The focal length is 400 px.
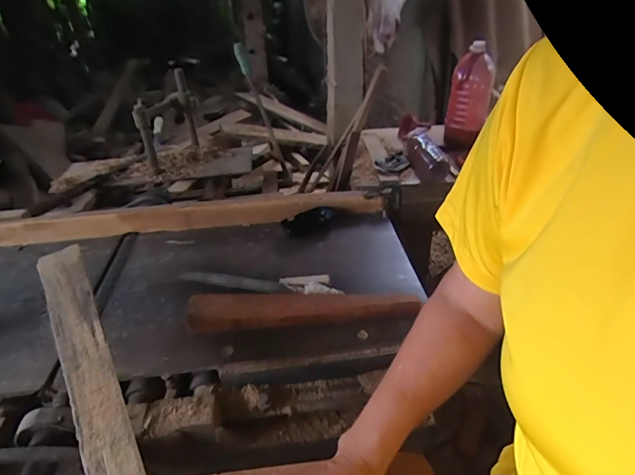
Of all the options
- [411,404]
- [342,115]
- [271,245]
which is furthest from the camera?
[342,115]

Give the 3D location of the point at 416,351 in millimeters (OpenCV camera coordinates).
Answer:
(99, 113, 399)

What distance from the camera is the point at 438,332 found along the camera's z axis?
0.40 m

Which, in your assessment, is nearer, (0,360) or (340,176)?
(0,360)

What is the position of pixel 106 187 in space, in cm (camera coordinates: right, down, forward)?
(-63.8, -15.2, 121.2)

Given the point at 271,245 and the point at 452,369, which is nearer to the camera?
the point at 452,369

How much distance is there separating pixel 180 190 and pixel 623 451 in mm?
1315

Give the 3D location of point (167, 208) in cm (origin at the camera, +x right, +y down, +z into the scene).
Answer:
(-31.1, -6.0, 83.3)

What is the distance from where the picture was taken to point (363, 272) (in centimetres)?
72.5

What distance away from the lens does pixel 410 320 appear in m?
0.60

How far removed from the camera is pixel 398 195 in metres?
0.90

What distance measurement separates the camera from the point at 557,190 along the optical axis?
226 millimetres

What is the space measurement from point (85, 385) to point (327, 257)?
434 mm

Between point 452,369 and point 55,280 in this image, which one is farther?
point 55,280

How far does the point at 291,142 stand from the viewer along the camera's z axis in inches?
107.66

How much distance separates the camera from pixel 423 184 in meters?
1.33

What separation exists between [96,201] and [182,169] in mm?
266

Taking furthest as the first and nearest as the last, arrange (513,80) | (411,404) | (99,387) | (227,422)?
(227,422) → (99,387) → (411,404) → (513,80)

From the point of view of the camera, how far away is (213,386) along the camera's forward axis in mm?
583

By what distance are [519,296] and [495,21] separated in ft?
8.21

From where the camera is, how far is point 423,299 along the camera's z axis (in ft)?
2.03

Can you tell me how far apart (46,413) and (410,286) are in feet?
1.79

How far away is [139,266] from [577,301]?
72.9 cm
